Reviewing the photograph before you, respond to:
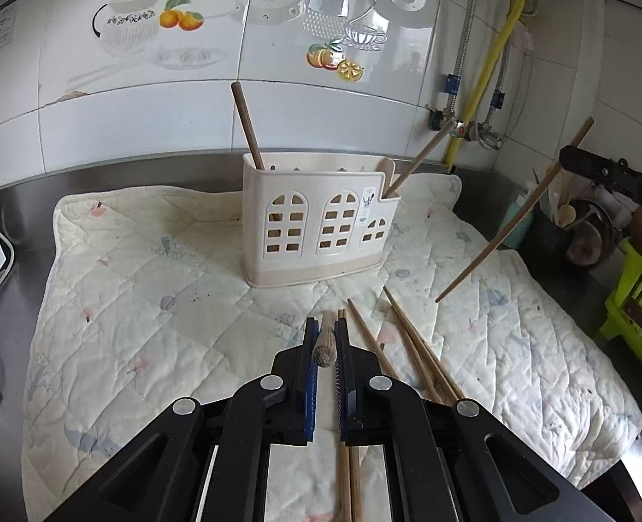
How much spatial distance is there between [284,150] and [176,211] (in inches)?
7.67

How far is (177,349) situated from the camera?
239mm

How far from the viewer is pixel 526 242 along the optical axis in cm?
52.7

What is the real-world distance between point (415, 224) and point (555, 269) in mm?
358

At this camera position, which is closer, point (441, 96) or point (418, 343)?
point (418, 343)

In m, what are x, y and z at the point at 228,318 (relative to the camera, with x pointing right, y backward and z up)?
(-0.098, -0.285, -0.061)

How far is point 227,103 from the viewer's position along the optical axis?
354 mm

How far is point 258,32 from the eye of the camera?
29.9 cm

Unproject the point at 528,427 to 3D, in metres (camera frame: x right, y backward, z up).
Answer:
(0.221, -0.204, -0.181)

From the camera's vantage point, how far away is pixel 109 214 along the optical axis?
13.10 inches

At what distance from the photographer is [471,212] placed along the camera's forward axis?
665 millimetres

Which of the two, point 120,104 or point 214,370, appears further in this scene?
point 120,104

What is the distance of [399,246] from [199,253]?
31.1 cm

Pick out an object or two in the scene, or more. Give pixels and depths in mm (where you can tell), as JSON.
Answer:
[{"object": "quilted mat", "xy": [150, 307], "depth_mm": 271}, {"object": "white utensil holder", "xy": [321, 220], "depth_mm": 307}, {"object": "steel counter", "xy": [26, 243]}]

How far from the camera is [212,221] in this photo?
415mm

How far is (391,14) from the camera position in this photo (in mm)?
333

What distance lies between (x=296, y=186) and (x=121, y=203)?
0.276 m

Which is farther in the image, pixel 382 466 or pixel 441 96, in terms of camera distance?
pixel 441 96
